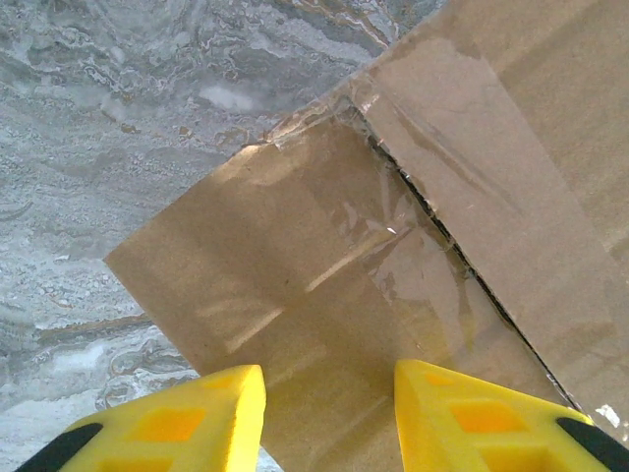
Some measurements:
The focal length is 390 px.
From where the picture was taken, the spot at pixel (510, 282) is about 101 mm away.
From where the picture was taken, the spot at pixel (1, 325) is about 249 mm away.
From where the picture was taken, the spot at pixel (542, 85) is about 98 mm away.
